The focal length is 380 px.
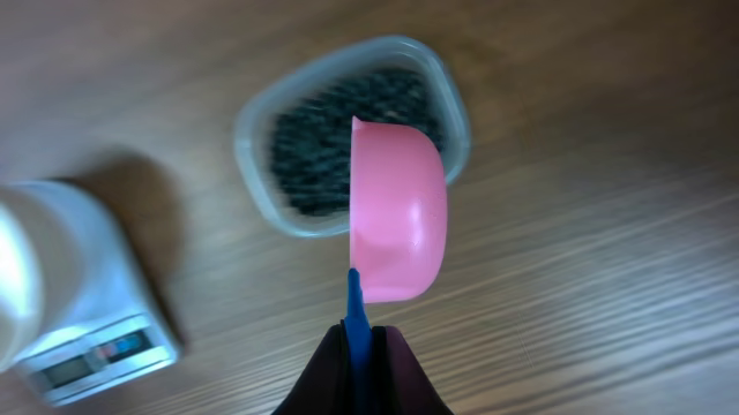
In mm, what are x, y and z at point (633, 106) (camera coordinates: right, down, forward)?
(227, -85, 314)

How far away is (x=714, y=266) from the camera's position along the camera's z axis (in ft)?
1.066

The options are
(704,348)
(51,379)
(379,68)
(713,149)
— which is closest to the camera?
(379,68)

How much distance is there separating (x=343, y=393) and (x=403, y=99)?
0.252 meters

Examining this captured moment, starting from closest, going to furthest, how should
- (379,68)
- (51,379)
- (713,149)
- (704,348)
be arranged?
(379,68), (713,149), (704,348), (51,379)

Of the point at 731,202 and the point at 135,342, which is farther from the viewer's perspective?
the point at 135,342

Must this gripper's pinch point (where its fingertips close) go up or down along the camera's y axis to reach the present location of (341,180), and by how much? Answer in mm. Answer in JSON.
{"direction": "up", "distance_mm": 55}

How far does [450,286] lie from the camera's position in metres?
0.349

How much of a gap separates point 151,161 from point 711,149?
0.501 m

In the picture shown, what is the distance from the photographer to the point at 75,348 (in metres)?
0.371

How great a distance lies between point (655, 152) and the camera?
1.040ft

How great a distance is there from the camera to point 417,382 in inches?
2.55

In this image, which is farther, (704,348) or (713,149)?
(704,348)

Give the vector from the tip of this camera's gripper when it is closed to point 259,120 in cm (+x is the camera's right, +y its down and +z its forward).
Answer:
(-7.9, -9.9, 18.3)

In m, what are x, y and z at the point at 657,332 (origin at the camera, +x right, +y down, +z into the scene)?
(0.266, 0.115, 0.337)

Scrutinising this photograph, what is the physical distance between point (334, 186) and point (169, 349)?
244 millimetres

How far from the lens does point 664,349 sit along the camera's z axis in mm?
339

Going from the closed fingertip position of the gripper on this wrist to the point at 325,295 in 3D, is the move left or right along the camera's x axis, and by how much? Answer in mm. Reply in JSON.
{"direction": "left", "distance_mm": 39}

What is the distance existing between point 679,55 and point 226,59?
1.272ft

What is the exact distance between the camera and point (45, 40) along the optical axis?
35.6 cm

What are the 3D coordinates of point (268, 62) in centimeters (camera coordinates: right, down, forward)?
(-8.8, -13.1, 33.8)

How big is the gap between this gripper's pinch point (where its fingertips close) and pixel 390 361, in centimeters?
2.3

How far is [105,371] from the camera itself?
1.233 ft

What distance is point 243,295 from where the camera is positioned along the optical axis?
0.370 m

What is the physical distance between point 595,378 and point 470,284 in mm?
149

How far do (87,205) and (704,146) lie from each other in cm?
55.3

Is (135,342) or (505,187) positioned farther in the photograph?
(135,342)
